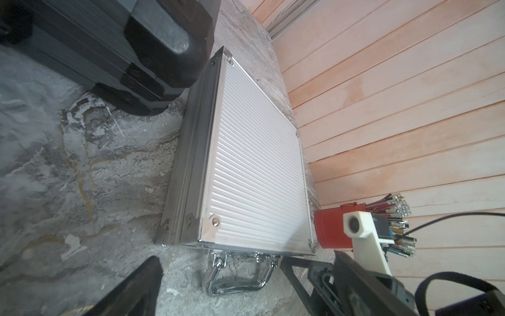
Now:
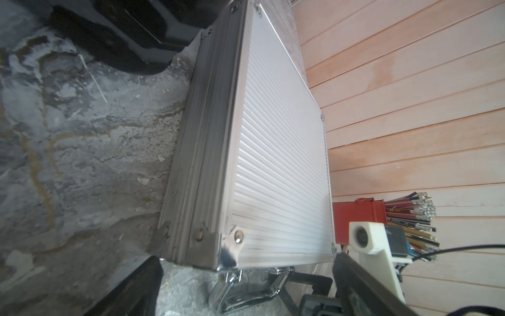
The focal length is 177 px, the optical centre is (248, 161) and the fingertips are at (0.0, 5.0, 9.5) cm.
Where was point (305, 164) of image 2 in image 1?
[278, 172]
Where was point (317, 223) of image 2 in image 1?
[291, 220]
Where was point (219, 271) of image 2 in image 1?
[204, 251]
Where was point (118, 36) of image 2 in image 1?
[133, 96]
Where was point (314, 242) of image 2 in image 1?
[286, 236]
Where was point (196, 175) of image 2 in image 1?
[186, 182]
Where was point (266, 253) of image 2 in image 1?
[241, 237]
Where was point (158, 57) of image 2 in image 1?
[159, 105]
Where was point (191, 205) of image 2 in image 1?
[183, 202]
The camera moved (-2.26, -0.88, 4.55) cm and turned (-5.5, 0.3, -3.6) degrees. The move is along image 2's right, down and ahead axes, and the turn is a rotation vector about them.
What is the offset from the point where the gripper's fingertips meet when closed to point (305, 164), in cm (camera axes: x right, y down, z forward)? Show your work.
In image 1: (278, 172)
Lens distortion: small
With the camera's turn undone = (278, 172) rotated by (5.5, -0.3, 3.6) degrees = (277, 157)
Shift in x = 277 - 305 = -28 px
Pixels from centre = 277 - 248 = 29 px
Depth = (focal length * move right - pixels from centre * move ahead) / shift = (177 * (-2.26) - 29 * 4.55) / (-28) = (-400.02 - 131.95) / (-28) = -531.97 / (-28) = 19.0 cm
Right of the camera = (x - centre x) * depth / focal length = (305 - 248) * 19.0 / 177 = 6.1 cm
Down from the camera = (y - centre y) * depth / focal length = (164 - 161) * 19.0 / 177 = 0.3 cm
Offset = (right, down, depth) - fingertips = (6.1, 0.3, 19.0) - (0.0, 5.0, 9.5) = (6.1, -4.7, 9.5) cm
Is that point where the fingertips would close? no
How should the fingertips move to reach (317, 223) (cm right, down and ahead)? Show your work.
In image 1: (291, 220)
Lens distortion: small
With the camera's turn undone = (291, 220) rotated by (5.5, -0.3, 3.6) degrees = (286, 204)
Shift in x = 286 - 317 = -31 px
Pixels from centre = 286 - 248 = 38 px
Depth = (focal length * move right - pixels from centre * move ahead) / shift = (177 * (-2.26) - 38 * 4.55) / (-31) = (-400.02 - 172.9) / (-31) = -572.92 / (-31) = 18.5 cm
Right of the camera ≈ 7.2 cm
Down from the camera ≈ 6.0 cm
Offset = (right, down, depth) - fingertips = (7.2, 6.0, 18.5) - (0.0, 5.0, 9.5) = (7.2, 1.0, 9.0) cm
Is that point where the fingertips would close? no
